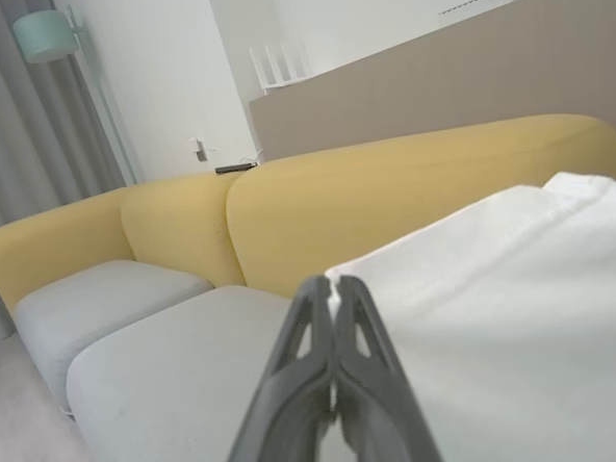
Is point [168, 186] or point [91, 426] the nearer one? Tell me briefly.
That would be point [91, 426].
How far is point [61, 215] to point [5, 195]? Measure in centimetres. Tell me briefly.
Looks like 83 centimetres.
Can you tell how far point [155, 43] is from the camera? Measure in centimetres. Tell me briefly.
228 centimetres or so.
